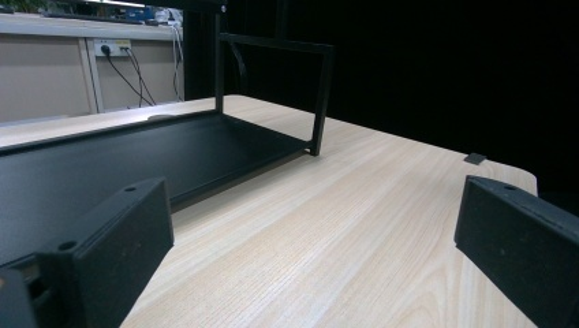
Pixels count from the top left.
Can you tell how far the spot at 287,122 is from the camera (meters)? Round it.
approx. 0.52 meters
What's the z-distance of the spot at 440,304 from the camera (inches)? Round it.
approx. 7 inches
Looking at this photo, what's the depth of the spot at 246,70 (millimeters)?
approx. 1446 millimeters
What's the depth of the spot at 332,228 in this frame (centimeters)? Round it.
approx. 24 centimeters
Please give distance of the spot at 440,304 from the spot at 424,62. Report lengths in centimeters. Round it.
approx. 98 centimeters
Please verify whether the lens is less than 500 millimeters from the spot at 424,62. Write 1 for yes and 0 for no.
0
